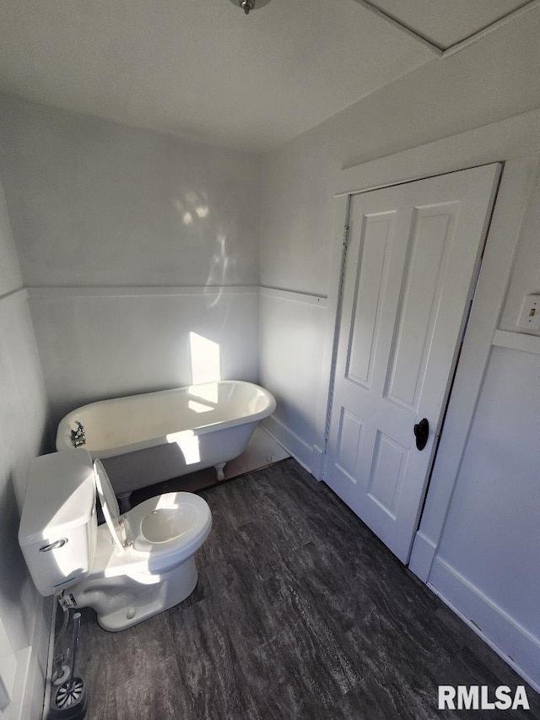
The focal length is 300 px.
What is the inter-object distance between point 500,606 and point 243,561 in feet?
3.87

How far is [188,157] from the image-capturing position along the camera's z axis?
2.19m

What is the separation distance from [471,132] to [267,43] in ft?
2.75

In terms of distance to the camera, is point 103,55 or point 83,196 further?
point 83,196

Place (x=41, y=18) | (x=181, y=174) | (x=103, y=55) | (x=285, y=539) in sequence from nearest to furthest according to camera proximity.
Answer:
(x=41, y=18) → (x=103, y=55) → (x=285, y=539) → (x=181, y=174)

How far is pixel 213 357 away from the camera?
2.70m

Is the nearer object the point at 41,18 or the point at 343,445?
the point at 41,18

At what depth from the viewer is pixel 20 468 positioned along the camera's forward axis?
1279 millimetres

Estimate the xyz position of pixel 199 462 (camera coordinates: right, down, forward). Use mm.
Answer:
(-488, 713, 2072)

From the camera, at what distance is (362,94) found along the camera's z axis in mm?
1476

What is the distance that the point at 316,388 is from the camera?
7.12ft

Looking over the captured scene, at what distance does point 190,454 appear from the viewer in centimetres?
199

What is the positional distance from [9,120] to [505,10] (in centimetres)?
237

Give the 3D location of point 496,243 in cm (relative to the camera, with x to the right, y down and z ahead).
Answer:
(83, -42, 109)

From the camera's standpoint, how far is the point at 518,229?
1.03 metres

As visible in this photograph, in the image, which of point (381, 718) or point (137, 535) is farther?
point (137, 535)

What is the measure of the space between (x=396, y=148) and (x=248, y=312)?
5.48 ft

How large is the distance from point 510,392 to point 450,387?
21cm

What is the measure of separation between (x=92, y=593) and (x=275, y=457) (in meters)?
1.48

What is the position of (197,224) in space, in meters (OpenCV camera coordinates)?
(-0.58, -1.07, 2.36)

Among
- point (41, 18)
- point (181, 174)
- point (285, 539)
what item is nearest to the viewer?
point (41, 18)

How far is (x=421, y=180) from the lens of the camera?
50.8 inches

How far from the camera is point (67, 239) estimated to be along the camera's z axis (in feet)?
6.53
